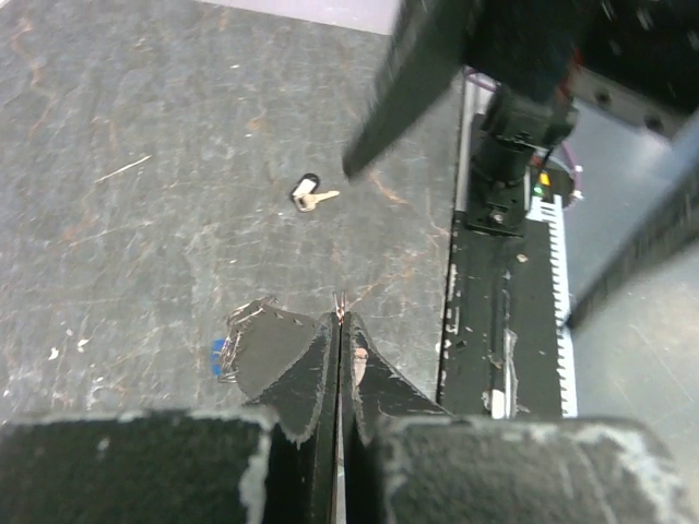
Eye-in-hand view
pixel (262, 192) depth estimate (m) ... 0.55
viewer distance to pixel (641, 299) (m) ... 0.51
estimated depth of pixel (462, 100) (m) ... 0.67
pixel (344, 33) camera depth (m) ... 0.74
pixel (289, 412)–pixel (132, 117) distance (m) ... 0.62
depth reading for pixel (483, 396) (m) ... 0.44
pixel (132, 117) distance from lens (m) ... 0.60
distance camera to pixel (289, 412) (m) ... 0.08
